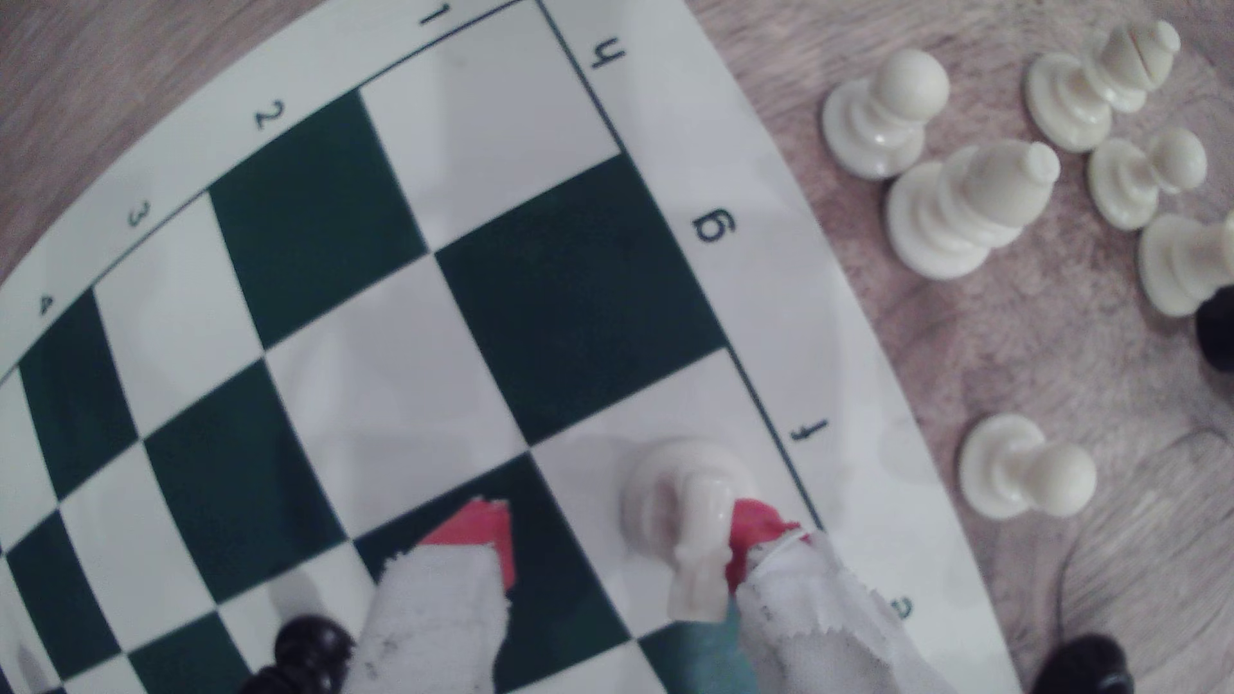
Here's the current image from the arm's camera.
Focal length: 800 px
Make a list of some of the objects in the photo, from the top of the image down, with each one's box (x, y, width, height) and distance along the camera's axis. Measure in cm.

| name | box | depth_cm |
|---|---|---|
| green and white chessboard | [0, 0, 1019, 694] | 12.8 |
| white chess pawn | [1024, 21, 157, 132] | 12.1 |
| white chess pawn | [820, 49, 129, 131] | 12.0 |
| white chess pawn | [1087, 127, 120, 104] | 12.1 |
| white chess pawn | [886, 140, 174, 140] | 11.8 |
| white chess pawn | [1139, 213, 95, 104] | 11.7 |
| white chess pawn | [959, 413, 137, 107] | 11.9 |

